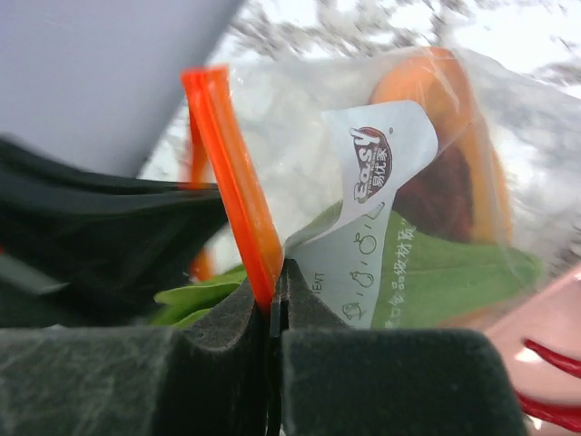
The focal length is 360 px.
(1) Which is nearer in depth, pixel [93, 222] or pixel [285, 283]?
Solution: pixel [285, 283]
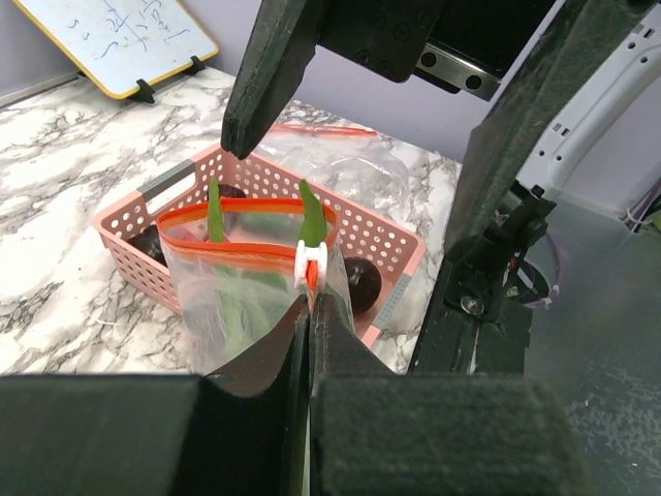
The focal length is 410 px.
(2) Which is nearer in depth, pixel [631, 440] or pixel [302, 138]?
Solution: pixel [631, 440]
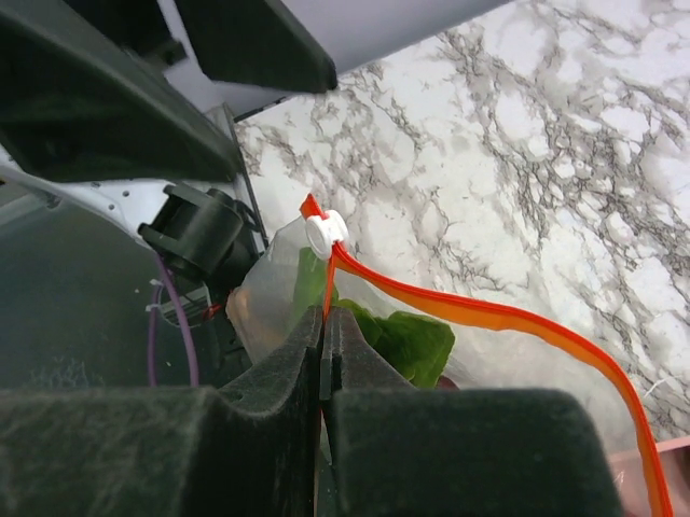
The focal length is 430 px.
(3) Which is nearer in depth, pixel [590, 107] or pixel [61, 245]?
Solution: pixel [590, 107]
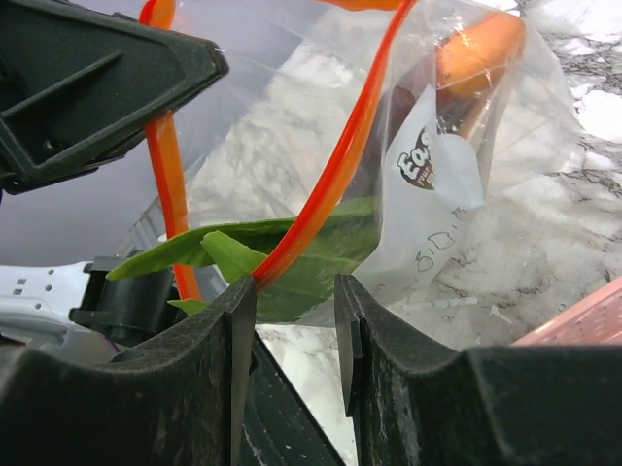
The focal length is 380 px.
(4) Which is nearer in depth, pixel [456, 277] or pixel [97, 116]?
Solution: pixel [97, 116]
